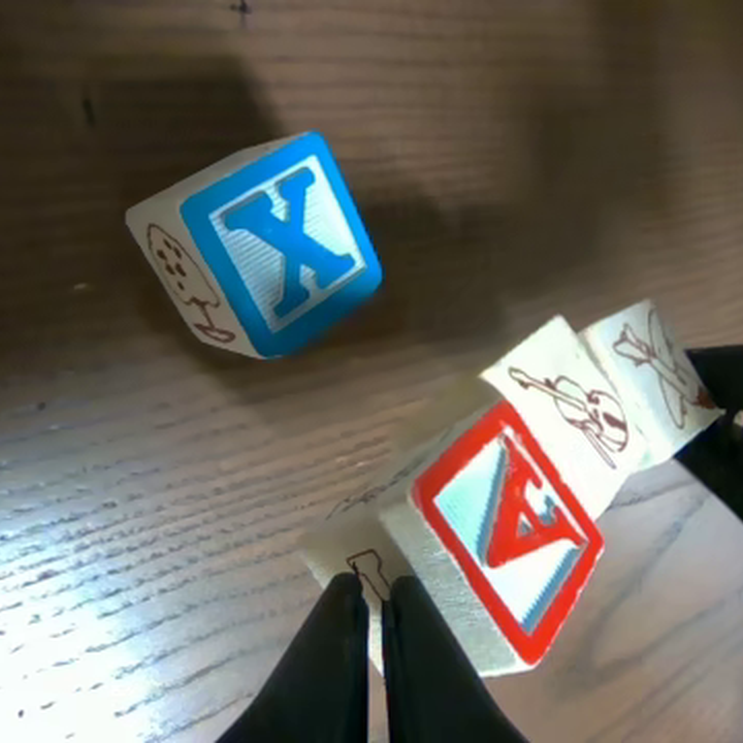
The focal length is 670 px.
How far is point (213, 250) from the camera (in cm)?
10.7
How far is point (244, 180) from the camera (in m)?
0.11
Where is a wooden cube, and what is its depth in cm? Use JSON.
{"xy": [275, 244], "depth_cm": 11.3}
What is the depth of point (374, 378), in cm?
16.6
